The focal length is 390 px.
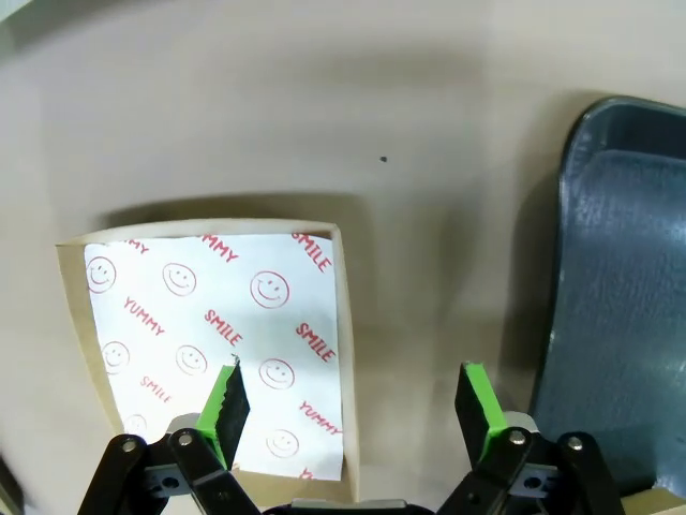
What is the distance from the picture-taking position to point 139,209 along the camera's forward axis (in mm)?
166

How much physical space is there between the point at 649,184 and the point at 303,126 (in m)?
0.15

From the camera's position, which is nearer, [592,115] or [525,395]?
[592,115]

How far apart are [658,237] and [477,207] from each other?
0.302 feet

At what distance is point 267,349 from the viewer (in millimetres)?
176

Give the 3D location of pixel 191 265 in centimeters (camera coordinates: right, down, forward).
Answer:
(-6.9, -0.1, 16.6)

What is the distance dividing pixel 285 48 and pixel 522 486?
0.557 ft

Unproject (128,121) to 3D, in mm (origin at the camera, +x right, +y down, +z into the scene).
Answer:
(-101, -68, 154)

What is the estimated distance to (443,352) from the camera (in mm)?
170

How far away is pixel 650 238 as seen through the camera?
13.7cm

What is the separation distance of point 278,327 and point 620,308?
0.16m

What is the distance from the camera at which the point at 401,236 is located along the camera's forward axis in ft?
0.51

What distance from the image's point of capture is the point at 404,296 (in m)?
0.16

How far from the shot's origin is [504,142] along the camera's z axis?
0.461ft

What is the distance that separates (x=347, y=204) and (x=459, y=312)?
2.63 inches

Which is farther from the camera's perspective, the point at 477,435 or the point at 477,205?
the point at 477,205

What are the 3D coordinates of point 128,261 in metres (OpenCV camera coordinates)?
(-0.105, -0.003, 0.168)

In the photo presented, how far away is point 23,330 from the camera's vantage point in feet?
0.67

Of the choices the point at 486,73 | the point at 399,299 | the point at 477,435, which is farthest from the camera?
the point at 399,299

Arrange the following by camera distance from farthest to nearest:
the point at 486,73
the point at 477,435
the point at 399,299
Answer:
the point at 399,299
the point at 486,73
the point at 477,435

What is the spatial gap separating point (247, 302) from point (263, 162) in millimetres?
61

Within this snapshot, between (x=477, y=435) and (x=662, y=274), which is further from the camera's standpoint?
(x=662, y=274)

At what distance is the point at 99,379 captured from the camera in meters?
0.17
